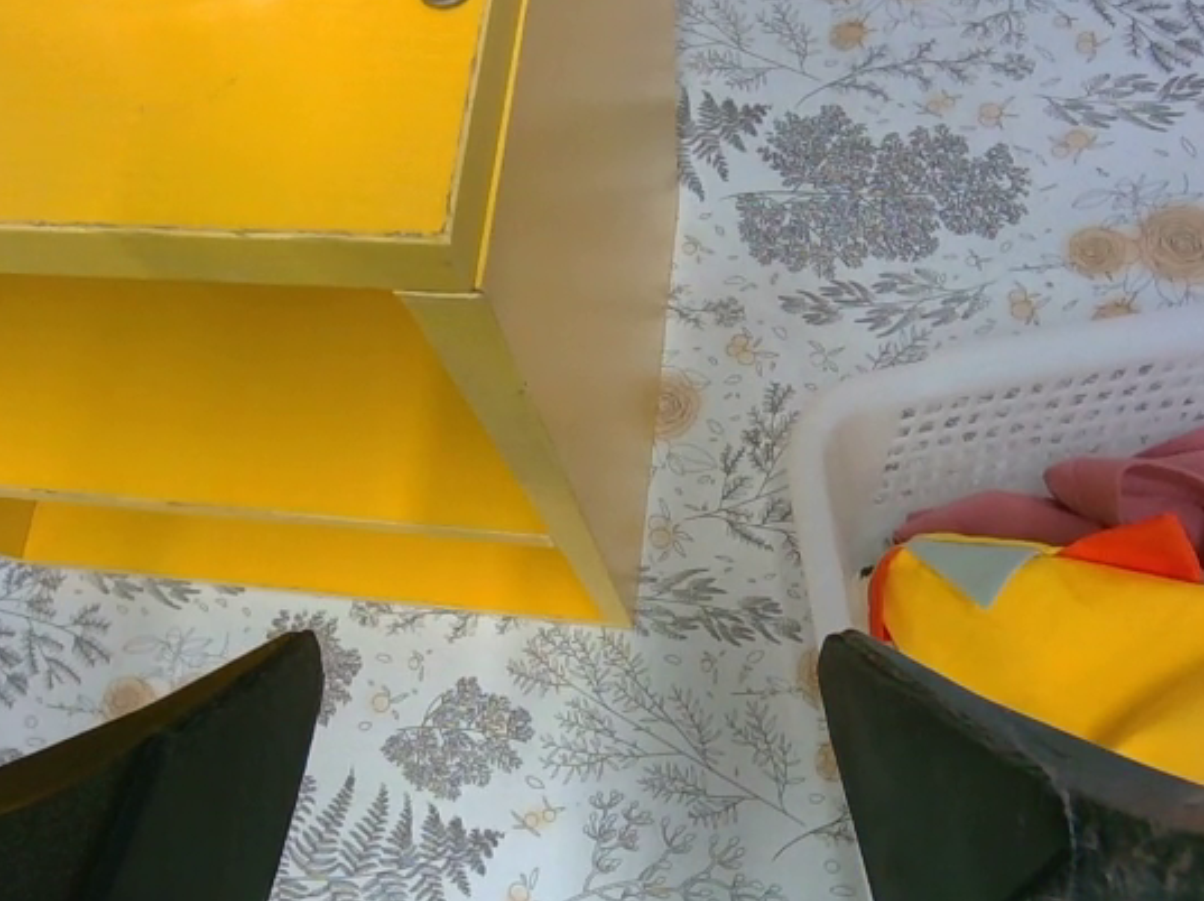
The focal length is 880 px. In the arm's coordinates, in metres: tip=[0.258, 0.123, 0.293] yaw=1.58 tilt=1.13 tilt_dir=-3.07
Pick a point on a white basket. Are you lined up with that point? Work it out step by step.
White basket: pixel (904, 440)
Spot straight below the gripper: (658, 720)
Offset right in the image ≈ 0.110 m
Offset up in the image ≈ 0.112 m
Image right, in the arm's axes = (cos(yaw), sin(yaw)) = (cos(1.58), sin(1.58)) = (-0.009, 1.000)
Image up, in the arm's axes = (-sin(yaw), cos(yaw)) = (-1.000, -0.009)
Move = offset right * image right + offset up * image up = 0.110 * (-0.009, 1.000) + 0.112 * (-1.000, -0.009) = (-0.113, 0.109) m
Target = tip + move = (0.258, 0.123) + (-0.113, 0.109) = (0.145, 0.232) m
Distance to move = sqrt((-0.113)^2 + 0.109^2) = 0.157 m
Lined up (within 0.02 m)? 0.157 >= 0.02, so no
